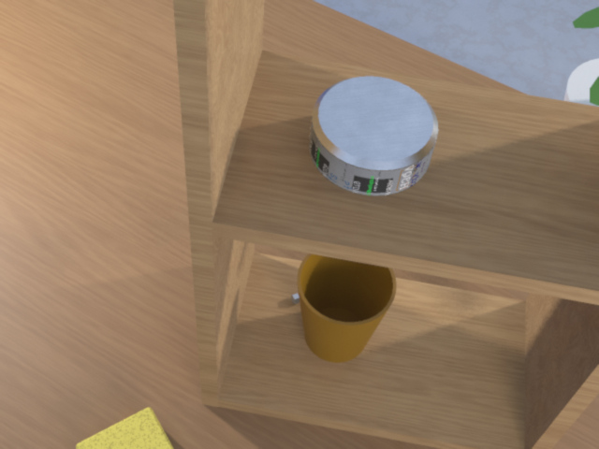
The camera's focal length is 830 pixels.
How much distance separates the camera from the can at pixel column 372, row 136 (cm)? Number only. 54.2
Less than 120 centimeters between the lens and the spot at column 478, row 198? Yes.
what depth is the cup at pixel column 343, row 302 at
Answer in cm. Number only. 81.4
